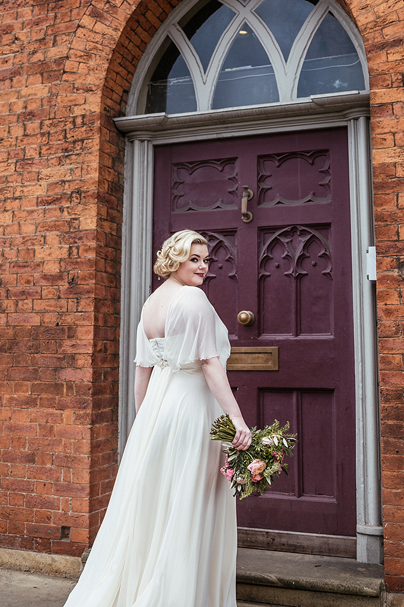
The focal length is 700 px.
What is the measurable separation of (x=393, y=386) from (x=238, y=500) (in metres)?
1.35

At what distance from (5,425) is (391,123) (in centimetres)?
315

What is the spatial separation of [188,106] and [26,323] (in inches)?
74.2

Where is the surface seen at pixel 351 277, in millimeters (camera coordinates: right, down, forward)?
(939, -166, 4402)

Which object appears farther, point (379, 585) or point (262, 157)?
point (262, 157)

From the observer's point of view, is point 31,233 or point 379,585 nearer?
point 379,585

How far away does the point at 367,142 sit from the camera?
4334mm

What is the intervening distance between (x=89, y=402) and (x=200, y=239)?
153 centimetres

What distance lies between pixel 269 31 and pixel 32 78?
1.71 metres

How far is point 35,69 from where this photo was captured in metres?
4.88

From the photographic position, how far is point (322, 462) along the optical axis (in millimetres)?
4489

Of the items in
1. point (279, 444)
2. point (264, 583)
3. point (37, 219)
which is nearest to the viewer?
point (279, 444)

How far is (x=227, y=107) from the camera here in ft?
15.7

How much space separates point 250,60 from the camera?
15.6 ft

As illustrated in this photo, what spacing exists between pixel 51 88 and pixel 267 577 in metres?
3.40

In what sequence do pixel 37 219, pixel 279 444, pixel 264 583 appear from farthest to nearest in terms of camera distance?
pixel 37 219 > pixel 264 583 > pixel 279 444

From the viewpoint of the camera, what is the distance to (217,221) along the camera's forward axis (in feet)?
15.7

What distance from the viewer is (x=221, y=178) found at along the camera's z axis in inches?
190

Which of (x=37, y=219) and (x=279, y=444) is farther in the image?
(x=37, y=219)

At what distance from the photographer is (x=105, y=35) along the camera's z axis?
4.69 m

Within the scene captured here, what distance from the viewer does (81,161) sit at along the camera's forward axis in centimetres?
470

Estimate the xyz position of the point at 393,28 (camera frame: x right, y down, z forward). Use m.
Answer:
(1.11, -1.58, 3.90)

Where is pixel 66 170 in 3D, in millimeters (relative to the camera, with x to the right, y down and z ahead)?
(-928, -911, 4743)
